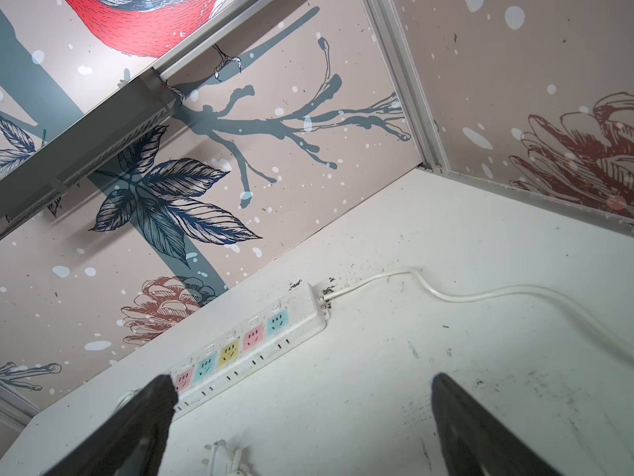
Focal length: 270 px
Camera distance of the spot at pixel (494,31)? Answer in a sentence.
Answer: It's 12.9 in away.
Where along the depth axis is the spot at pixel (580,216), counting from the camera? Answer in a sentence.
Answer: Its depth is about 14.1 in.
What's the distance from my viewpoint to the spot at pixel (12,200)? Answer in a sentence.
Answer: The depth is 14.9 in.
What's the distance to the spot at pixel (7,162) from the camera position? Answer in a sentence.
Answer: It's roughly 19.6 in from the lens.
How far away from the viewer does the spot at pixel (356,202) sit? Tell me briefly.
Answer: Around 25.7 in.
